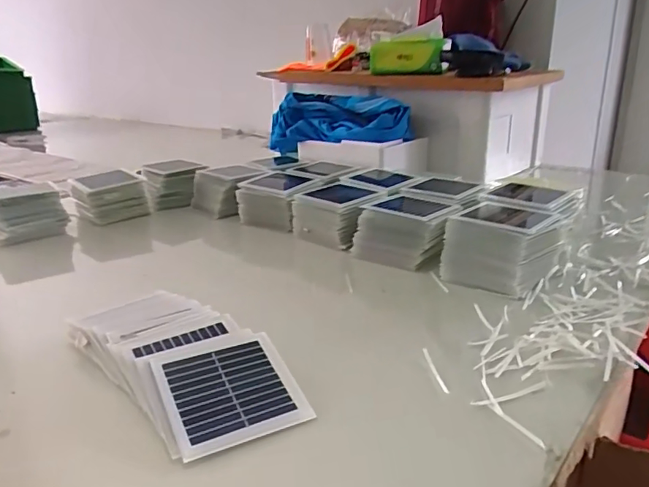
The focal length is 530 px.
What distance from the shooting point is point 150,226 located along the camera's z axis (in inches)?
36.42

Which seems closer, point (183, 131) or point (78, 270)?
point (78, 270)

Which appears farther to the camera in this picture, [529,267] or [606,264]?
[606,264]

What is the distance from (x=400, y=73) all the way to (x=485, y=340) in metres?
0.659

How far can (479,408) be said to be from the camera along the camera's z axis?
38.4 cm

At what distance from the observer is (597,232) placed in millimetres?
777

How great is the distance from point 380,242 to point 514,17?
843mm

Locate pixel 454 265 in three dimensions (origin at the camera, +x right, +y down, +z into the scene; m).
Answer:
(0.148, 0.025, 0.599)

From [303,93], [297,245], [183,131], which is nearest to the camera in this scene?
[297,245]

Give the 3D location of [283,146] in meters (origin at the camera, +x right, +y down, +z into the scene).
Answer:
(-0.083, -0.195, 1.058)

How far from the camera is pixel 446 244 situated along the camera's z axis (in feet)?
1.988

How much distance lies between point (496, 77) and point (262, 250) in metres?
0.482

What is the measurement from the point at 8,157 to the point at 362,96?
3.501 ft

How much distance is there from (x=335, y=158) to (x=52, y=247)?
0.492 meters

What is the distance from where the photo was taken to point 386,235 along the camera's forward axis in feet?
2.111

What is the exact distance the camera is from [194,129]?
6.963 feet

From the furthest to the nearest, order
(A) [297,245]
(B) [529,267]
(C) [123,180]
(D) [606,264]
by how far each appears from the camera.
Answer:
1. (C) [123,180]
2. (A) [297,245]
3. (D) [606,264]
4. (B) [529,267]

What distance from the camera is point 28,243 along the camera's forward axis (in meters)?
0.782

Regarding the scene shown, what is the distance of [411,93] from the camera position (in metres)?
1.008

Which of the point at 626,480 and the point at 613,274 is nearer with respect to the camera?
the point at 613,274

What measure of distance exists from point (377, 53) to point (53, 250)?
64.6cm

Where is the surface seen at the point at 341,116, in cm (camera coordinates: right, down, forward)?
(3.3, -24.7, 102.3)

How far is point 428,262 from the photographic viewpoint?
0.664 meters
